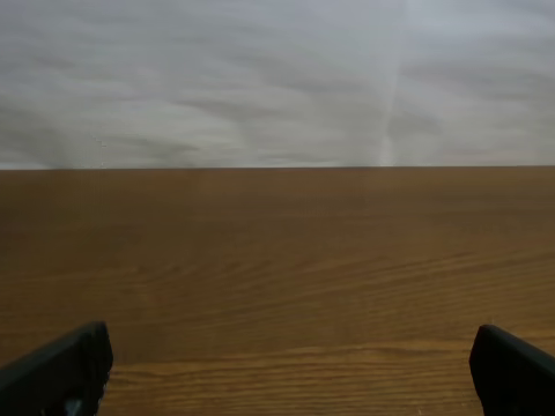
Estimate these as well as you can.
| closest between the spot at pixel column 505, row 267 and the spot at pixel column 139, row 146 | spot at pixel column 505, row 267 |
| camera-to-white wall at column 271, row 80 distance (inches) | 23 |
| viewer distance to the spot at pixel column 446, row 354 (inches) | 12 |
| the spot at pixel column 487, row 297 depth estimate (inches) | 15 |
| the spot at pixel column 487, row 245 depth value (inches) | 18 |
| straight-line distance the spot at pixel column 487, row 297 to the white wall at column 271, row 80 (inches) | 17 |
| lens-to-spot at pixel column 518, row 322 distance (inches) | 14 |
